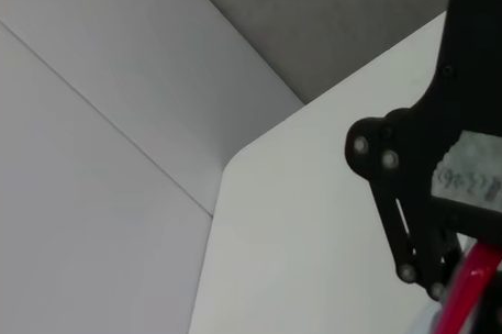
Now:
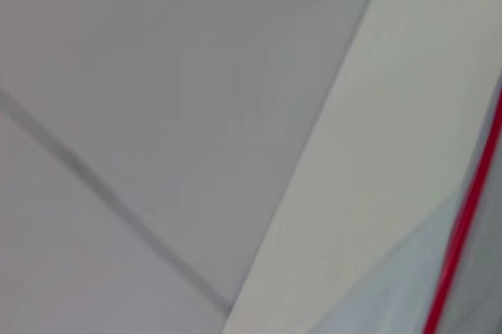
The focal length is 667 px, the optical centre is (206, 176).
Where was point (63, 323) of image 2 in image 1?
out of view
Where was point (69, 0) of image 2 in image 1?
out of view
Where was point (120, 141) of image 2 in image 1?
out of view
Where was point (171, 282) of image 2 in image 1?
out of view
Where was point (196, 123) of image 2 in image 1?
out of view
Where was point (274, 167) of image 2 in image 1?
out of view
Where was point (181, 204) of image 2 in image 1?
out of view
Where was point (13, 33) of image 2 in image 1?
out of view
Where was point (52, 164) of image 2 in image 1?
out of view
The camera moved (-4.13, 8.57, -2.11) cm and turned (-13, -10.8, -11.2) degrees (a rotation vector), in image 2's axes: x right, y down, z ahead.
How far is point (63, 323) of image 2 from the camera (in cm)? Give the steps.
Match in image 1: out of view, so can't triangulate
Depth ≈ 39.6 cm
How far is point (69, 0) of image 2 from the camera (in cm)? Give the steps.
Match in image 1: out of view, so can't triangulate
Depth ≈ 41.1 cm
